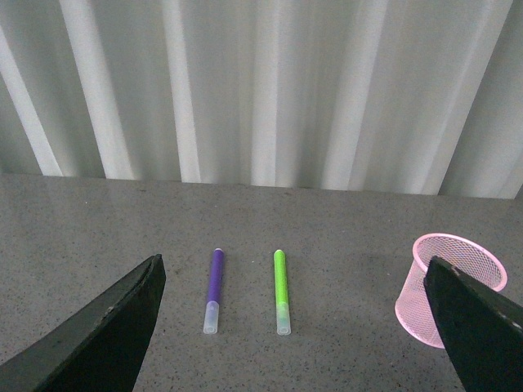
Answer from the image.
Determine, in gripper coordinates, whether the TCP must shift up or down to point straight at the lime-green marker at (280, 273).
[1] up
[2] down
[2]
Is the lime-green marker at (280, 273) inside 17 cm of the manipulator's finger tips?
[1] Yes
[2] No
[2]
